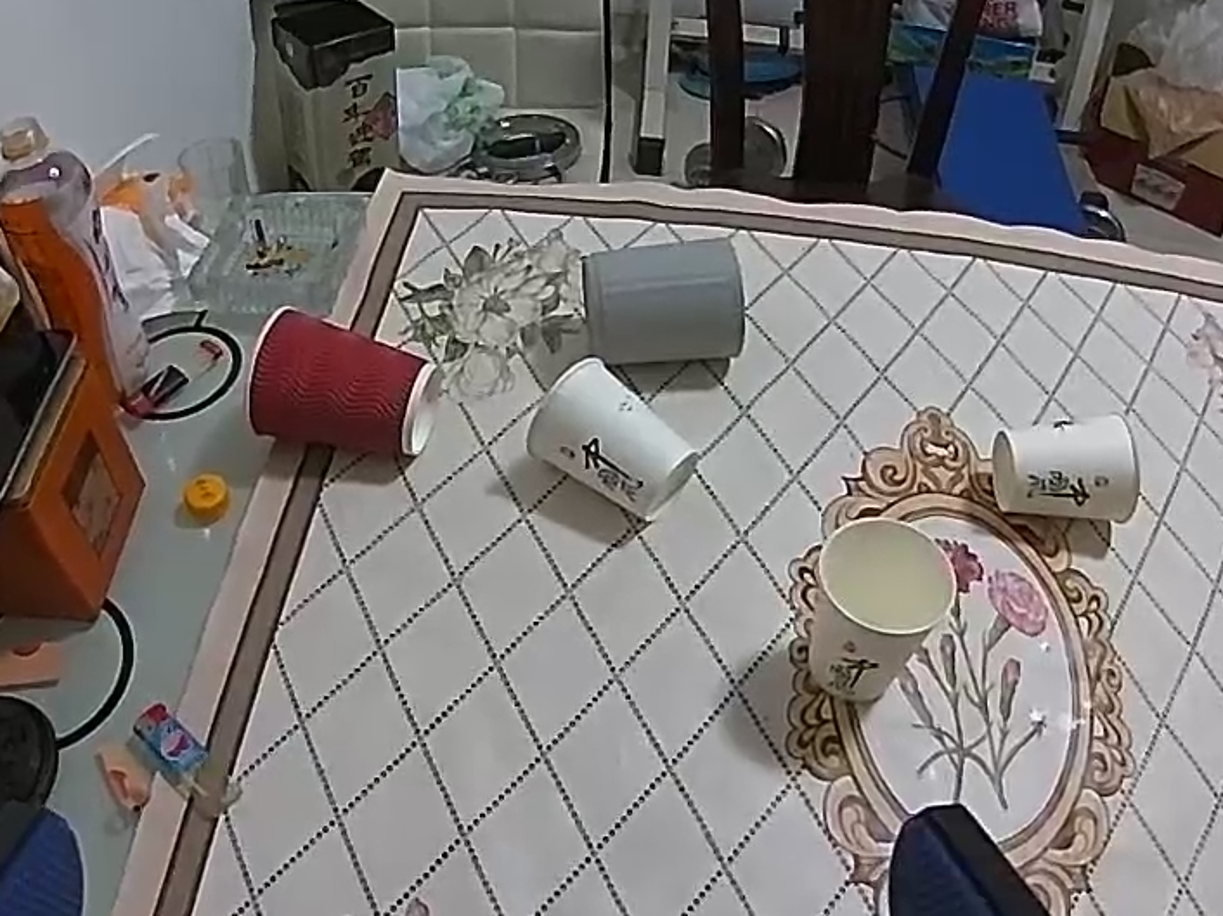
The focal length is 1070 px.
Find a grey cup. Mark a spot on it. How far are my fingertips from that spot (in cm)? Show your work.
Where the fingertips would meet: at (477, 786), depth ≈ 13.1 cm
Grey cup: at (664, 303), depth ≈ 70.1 cm
Ahead = object depth - fingertip depth = 70.1 - 13.1 = 57.0 cm
Right of the fingertips ≈ 12.5 cm
Down from the fingertips ≈ -17.3 cm
Distance = √(ahead² + right² + down²) = √(57.0² + 12.5² + (-17.3)²) = 60.9 cm
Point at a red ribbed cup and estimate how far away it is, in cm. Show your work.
Pixel: (338, 381)
Edge pixels: (253, 365), (423, 422)
Span in the image = √((423 - 253)² + (422 - 365)²) = 179 px
Physical span ≈ 11.7 cm
Depth = focal length × physical span / span in the image = 1070 × 11.7 / 179 = 69.9 cm
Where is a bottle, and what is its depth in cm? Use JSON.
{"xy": [49, 231], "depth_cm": 64.1}
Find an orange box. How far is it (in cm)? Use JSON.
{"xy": [32, 473], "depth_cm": 56.6}
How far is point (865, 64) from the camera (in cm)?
132.5
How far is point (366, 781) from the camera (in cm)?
57.0
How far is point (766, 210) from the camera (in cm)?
86.9
